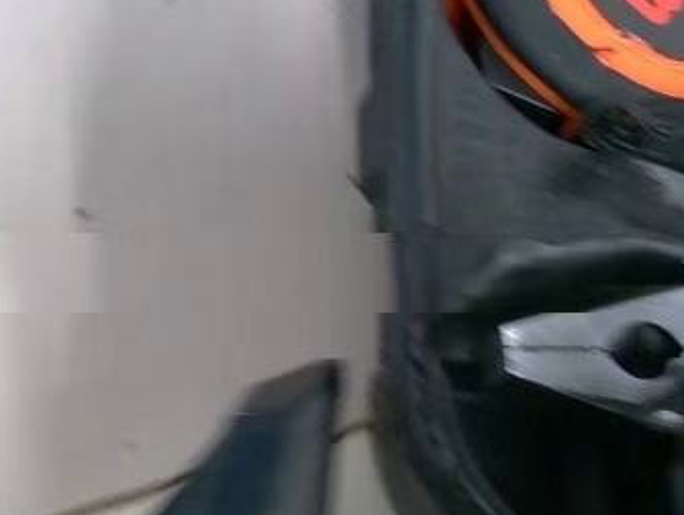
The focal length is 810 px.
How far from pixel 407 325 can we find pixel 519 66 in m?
0.041

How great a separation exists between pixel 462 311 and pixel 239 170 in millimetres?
50

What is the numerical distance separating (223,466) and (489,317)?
40mm

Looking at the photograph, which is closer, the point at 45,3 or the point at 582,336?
the point at 582,336

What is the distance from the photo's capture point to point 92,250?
0.122m

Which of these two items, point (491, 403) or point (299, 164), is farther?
point (299, 164)

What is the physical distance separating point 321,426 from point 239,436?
0.014 metres

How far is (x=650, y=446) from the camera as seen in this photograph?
0.328ft

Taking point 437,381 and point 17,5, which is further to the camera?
point 17,5

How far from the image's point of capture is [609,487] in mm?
99

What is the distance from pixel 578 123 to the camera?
0.366 feet

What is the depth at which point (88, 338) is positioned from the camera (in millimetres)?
116

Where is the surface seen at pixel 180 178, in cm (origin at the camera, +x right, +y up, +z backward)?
(-2.4, 1.2, -13.0)

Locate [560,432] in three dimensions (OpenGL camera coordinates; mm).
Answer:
(28, -22, -99)

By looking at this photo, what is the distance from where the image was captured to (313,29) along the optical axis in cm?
14.6

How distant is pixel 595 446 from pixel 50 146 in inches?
3.54

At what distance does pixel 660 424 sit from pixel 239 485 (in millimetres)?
57

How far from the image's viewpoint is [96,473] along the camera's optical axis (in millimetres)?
108

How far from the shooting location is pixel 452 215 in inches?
4.04

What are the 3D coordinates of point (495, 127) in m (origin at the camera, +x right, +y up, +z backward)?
(0.021, 0.017, -0.109)

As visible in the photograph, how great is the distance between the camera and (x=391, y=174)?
0.108 m
